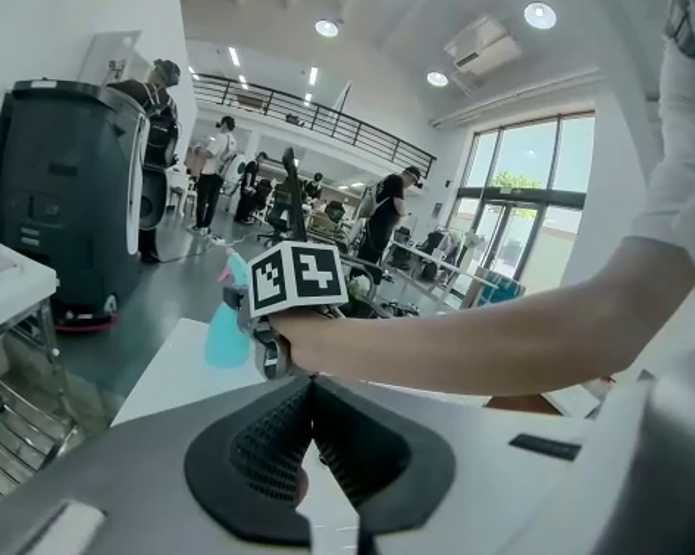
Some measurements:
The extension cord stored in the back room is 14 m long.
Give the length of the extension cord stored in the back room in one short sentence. The extension cord is 14 m long.
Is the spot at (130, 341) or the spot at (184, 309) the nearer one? spot at (130, 341)
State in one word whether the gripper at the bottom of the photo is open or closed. Closed
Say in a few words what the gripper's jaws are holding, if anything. Nothing visible
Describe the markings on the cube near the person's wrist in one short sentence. The cube has black square markers with white blocky patterns on its white faces.
